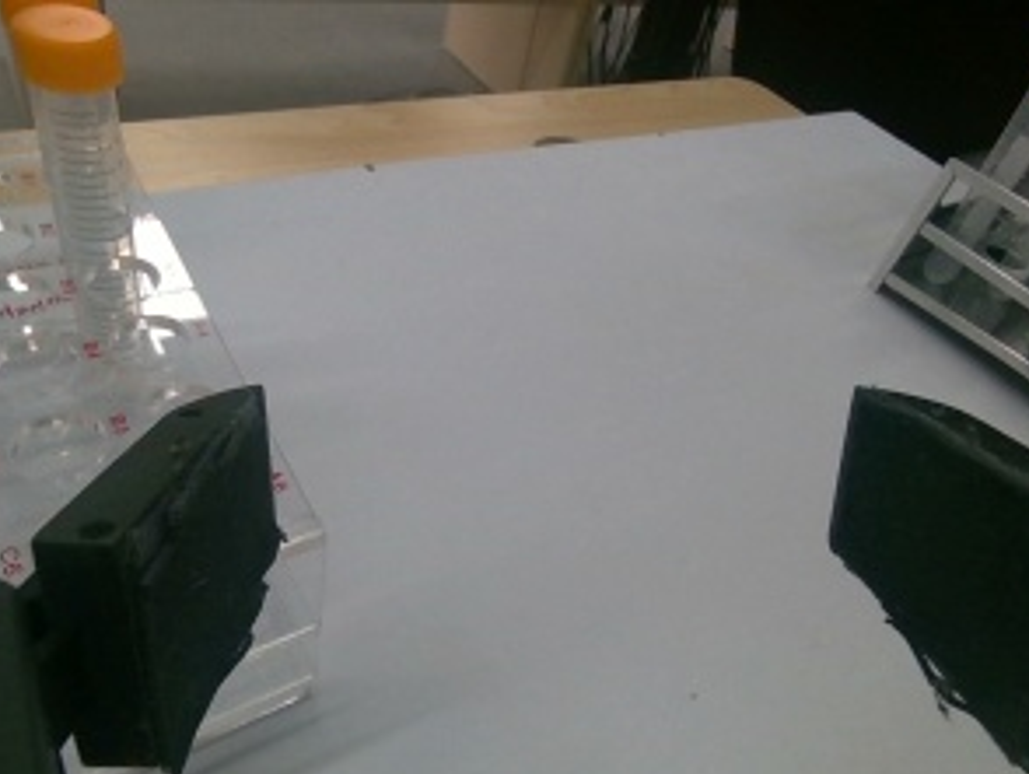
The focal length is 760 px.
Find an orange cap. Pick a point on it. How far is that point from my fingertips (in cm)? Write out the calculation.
Where the fingertips would meet: pixel (544, 463), depth ≈ 11.2 cm
Orange cap: pixel (64, 40), depth ≈ 15.8 cm
Forward = object depth - fingertip depth = 15.8 - 11.2 = 4.6 cm
Right of the fingertips ≈ -9.6 cm
Down from the fingertips ≈ -8.6 cm
Distance = √(forward² + right² + down²) = √(4.6² + (-9.6)² + (-8.6)²) = 13.7 cm
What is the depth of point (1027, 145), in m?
0.326
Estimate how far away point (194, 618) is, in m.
0.074
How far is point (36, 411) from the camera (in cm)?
15.5
